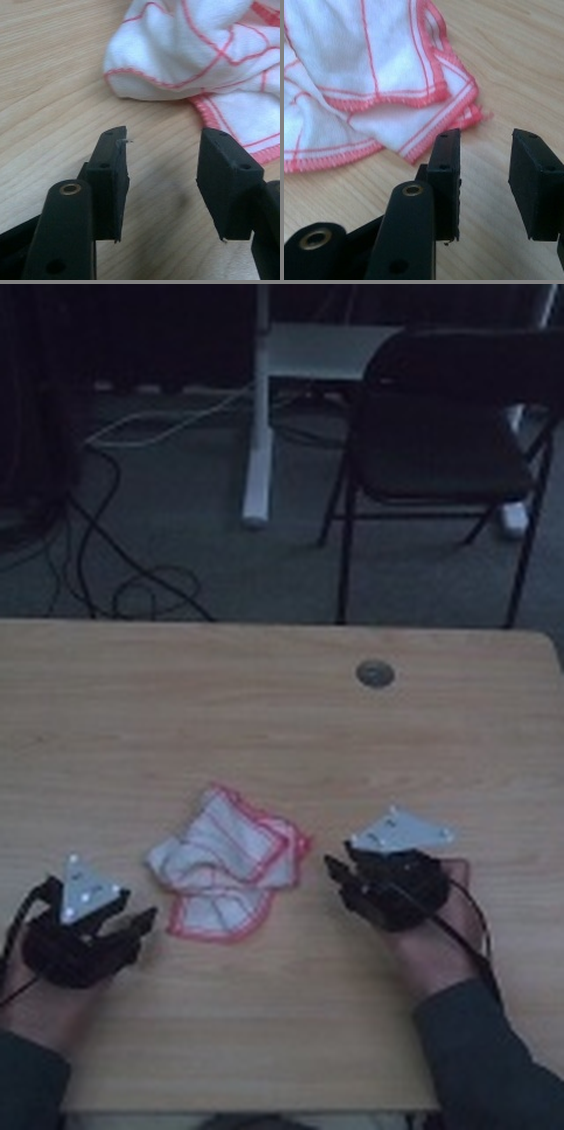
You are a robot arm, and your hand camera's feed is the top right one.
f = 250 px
How much distance lies between the cloth @ column 341, row 75 and the spot at pixel column 551, row 64, point to point? Reply in plain English. -> approx 6.4 inches
How much distance lies between the spot at pixel column 404, row 118 and the spot at pixel column 509, row 194, point to point? Reply in plain English. -> approx 3.1 inches
How much distance lies between the spot at pixel column 413, row 71 and the spot at pixel column 367, row 153, point to point? Reply in plain English. -> approx 2.3 inches
How much distance lies between the spot at pixel column 364, row 159 and the spot at pixel column 417, row 23, point to point? Reply in plain English. -> approx 3.8 inches
Range to the cloth @ column 341, row 75? Reply in plain English. -> I'd estimate 5.9 inches.
Work out whether the spot at pixel column 413, row 71 or the spot at pixel column 551, row 64 is the more distant one. Reply in plain English. -> The spot at pixel column 551, row 64 is the more distant one.
